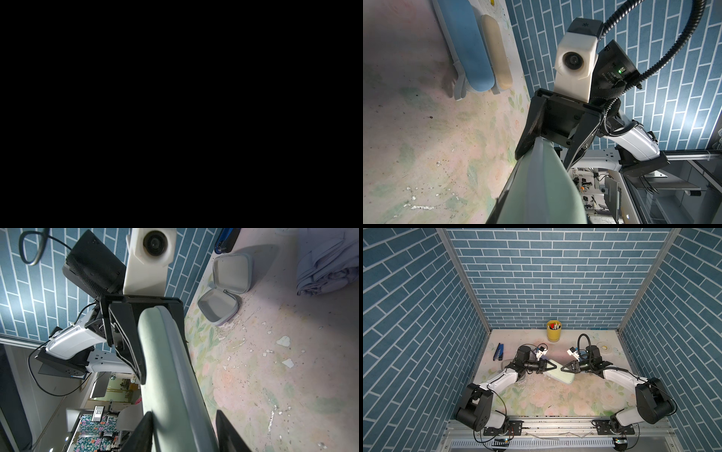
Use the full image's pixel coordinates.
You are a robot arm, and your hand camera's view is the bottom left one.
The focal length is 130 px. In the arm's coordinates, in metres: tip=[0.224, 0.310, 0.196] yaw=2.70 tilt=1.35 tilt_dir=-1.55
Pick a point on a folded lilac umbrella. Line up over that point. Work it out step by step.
Folded lilac umbrella: pixel (326, 270)
Where the gripper would land: (310, 426)
Error right in the picture ≈ 0.103 m
Error up in the picture ≈ 0.148 m
Picture right, in the arm's axes = (cos(yaw), sin(yaw)) = (cos(2.70), sin(2.70)) = (-0.904, 0.427)
Picture up, in the arm's axes = (-sin(yaw), cos(yaw)) = (-0.427, -0.904)
Move = error right · picture right + error up · picture up = 0.103 · (-0.904, 0.427) + 0.148 · (-0.427, -0.904) = (-0.156, -0.090) m
Goal = tip + move = (0.224, 0.310) + (-0.156, -0.090) = (0.068, 0.220) m
Distance to move = √((-0.156)² + (-0.090)²) = 0.180 m
Lined up before the move (within 0.02 m)? 0.180 ≥ 0.02, so no
